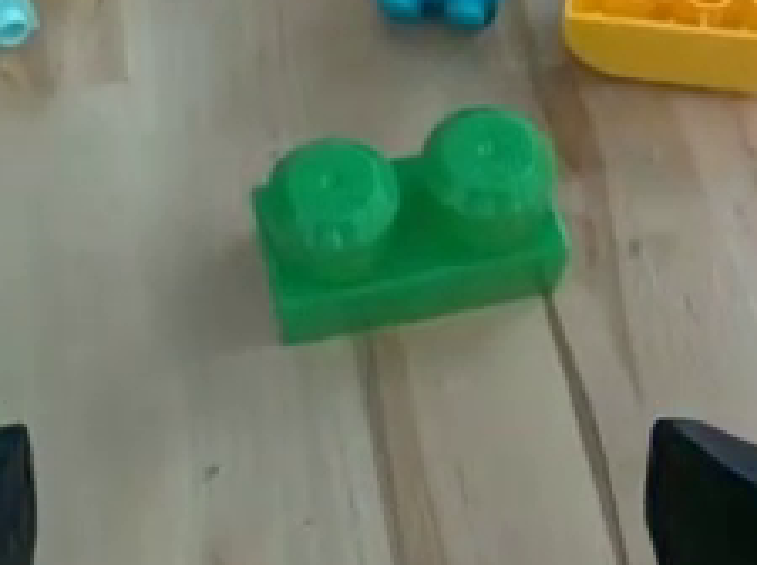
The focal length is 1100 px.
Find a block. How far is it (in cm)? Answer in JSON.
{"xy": [422, 237], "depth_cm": 22.6}
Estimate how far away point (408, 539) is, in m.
0.222
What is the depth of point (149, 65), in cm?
28.2
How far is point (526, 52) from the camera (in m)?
0.275
